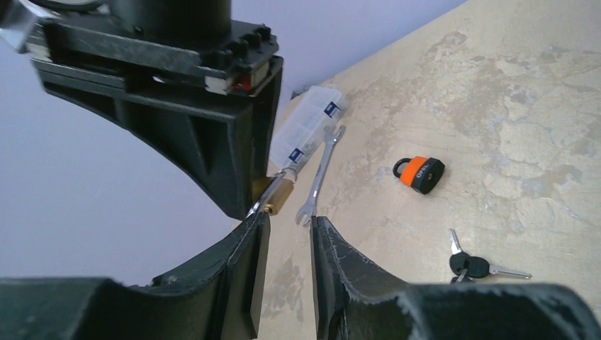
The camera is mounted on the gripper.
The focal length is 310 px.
For this image, determine the depth of the point at (215,281).
A. 31.6 cm B. 7.1 cm C. 15.0 cm D. 66.6 cm
B
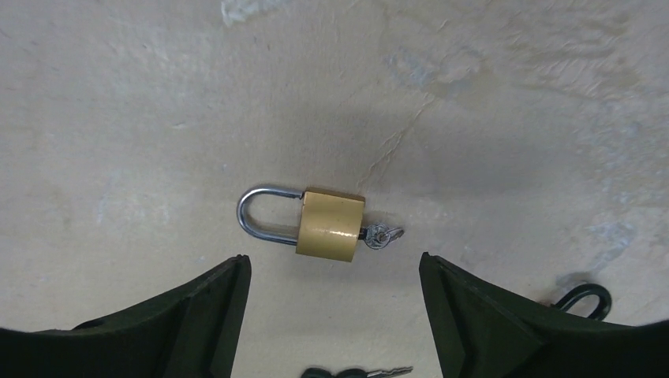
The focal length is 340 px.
For this image, determine the depth of the point at (34,54).
A. 9.8 cm B. 15.1 cm C. 6.4 cm D. 4.2 cm
B
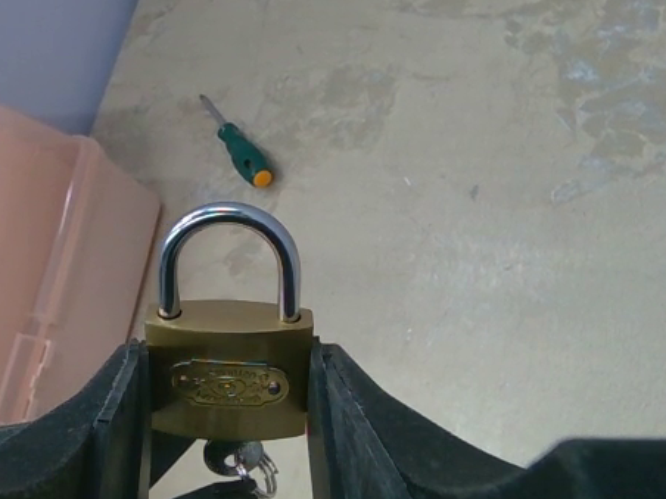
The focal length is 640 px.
For this image, determine the depth of the point at (447,303).
A. 45.6 cm B. 23.0 cm C. 5.8 cm D. 11.6 cm
A
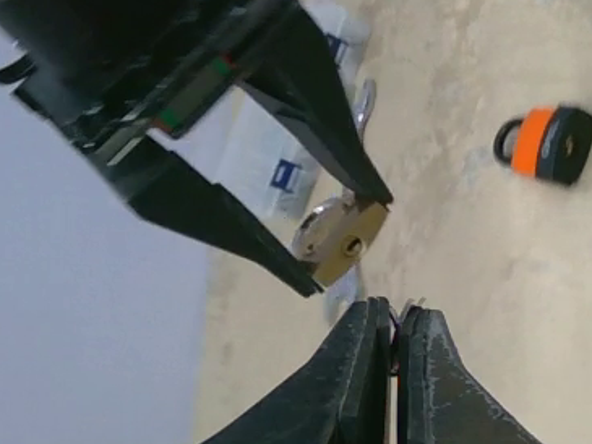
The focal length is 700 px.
For this image, determine the depth of the point at (545,320).
A. 37.6 cm B. 69.6 cm
A
